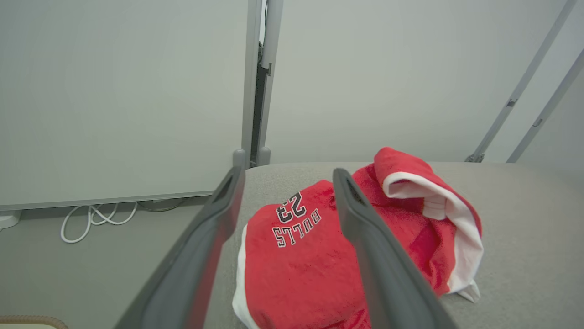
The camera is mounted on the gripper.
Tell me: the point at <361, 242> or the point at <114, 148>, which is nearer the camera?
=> The point at <361, 242>
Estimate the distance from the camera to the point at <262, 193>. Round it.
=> About 37 cm
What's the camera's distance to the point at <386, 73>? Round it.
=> About 68 cm
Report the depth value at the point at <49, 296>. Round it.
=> About 48 cm
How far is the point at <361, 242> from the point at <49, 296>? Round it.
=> About 77 cm
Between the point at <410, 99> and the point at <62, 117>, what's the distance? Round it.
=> About 99 cm
